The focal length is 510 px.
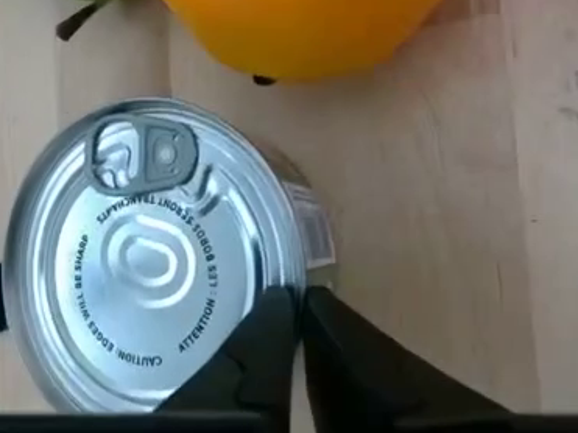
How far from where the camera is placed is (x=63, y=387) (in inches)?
4.42

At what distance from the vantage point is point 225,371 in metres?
0.07

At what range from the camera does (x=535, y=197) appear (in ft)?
0.36

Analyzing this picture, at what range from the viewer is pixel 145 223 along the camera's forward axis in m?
0.11

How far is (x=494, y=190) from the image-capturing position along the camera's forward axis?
11.2 centimetres

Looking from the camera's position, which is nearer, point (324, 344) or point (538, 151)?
point (324, 344)

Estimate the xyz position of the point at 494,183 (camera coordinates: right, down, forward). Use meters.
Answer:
(0.043, -0.007, 0.111)

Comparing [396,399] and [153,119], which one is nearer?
[396,399]

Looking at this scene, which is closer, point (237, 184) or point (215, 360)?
point (215, 360)

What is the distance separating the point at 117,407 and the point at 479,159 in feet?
0.32

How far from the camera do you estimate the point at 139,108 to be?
11.0cm

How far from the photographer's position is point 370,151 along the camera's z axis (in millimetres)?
120

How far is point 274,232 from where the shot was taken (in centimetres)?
10.7

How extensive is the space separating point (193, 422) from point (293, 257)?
2.83 inches

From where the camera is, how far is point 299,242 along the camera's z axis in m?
0.10

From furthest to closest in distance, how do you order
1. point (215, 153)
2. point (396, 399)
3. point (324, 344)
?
point (215, 153) > point (324, 344) > point (396, 399)

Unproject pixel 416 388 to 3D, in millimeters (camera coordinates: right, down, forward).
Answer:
(16, 22, 65)

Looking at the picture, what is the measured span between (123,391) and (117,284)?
24mm

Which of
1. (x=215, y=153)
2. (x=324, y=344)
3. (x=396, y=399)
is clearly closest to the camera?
(x=396, y=399)

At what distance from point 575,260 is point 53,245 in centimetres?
11.3

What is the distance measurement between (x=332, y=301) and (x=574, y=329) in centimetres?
5.2

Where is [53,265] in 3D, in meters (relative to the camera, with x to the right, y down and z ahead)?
(-0.055, 0.012, 0.114)

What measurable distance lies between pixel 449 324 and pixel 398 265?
1.7cm
